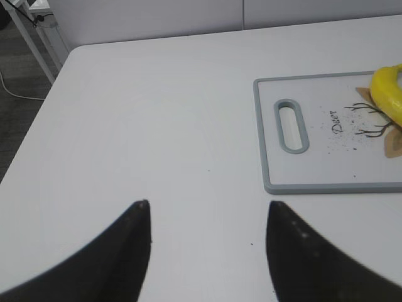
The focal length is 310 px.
The side-to-side move that centers the gripper on the board near (327, 186) is 151 millimetres to the right.
Only counting the approach direction, the board near (327, 186) is forward of the fingertip plane by 241 millimetres.
